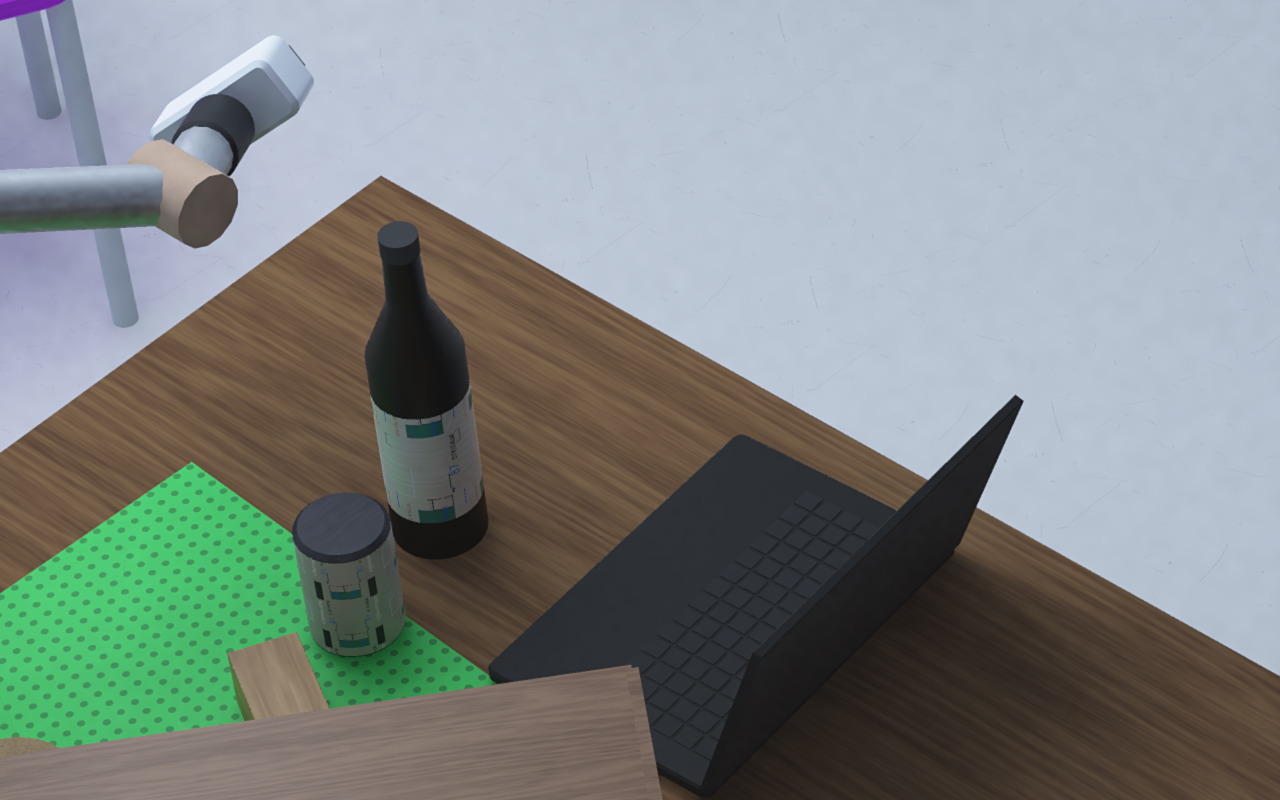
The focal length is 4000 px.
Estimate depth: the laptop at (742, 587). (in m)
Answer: 3.04 m
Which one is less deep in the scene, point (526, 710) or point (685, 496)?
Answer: Point (526, 710)
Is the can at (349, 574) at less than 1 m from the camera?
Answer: No
